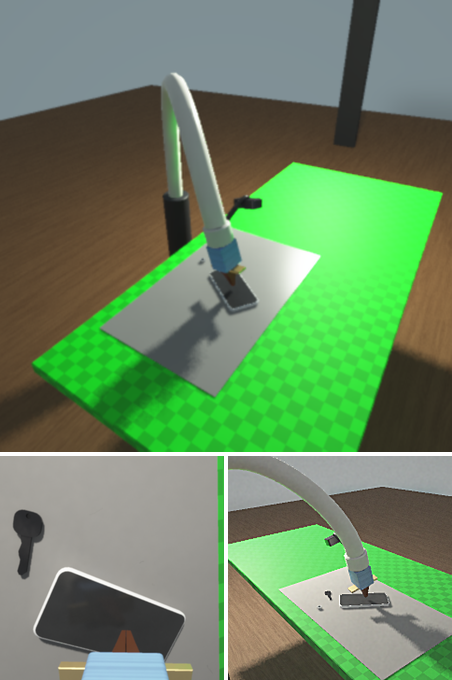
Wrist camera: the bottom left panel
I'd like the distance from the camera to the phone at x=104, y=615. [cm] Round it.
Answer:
17 cm
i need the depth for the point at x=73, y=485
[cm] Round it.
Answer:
15 cm
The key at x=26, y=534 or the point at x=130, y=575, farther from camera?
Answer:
the point at x=130, y=575
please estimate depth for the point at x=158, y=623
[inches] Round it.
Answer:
7 in
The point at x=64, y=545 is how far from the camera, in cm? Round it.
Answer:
16 cm
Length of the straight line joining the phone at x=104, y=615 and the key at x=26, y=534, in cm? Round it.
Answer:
10 cm
